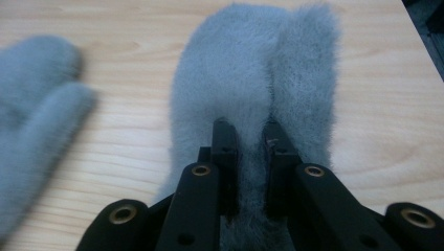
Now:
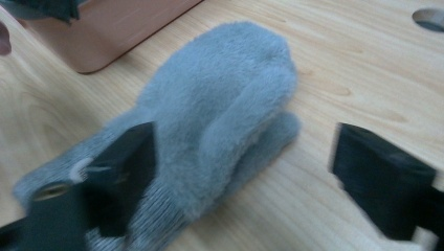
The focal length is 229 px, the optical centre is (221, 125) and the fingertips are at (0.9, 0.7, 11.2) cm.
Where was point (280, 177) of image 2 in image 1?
[91, 146]
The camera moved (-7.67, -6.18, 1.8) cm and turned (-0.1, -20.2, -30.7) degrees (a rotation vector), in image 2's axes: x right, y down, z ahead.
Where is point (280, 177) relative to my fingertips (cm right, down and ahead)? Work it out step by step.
Match in image 1: (91, 146)
Lens distortion: small
Corrected for the turn = (91, 146) rotated by (0.1, 20.2, 30.7) degrees = (186, 102)
Shift in x = 186 - 280 = -94 px
Pixels from centre = 186 - 221 = -35 px
Depth = (focal length × move right - pixels from centre × move ahead) / shift = (229 × (-7.67) - (-35) × 1.8) / (-94) = (-1756.43 - (-63)) / (-94) = -1693.43 / (-94) = 18.0 cm
Right of the camera = (x - centre x) × depth / focal length = (280 - 221) × 18.0 / 229 = 4.6 cm
Down from the camera = (y - centre y) × depth / focal length = (177 - 125) × 18.0 / 229 = 4.1 cm
Offset = (right, down, depth) - fingertips = (4.6, 4.1, 18.0) - (0.9, 0.7, 11.2) = (3.7, 3.4, 6.8) cm
Between the fingers? no
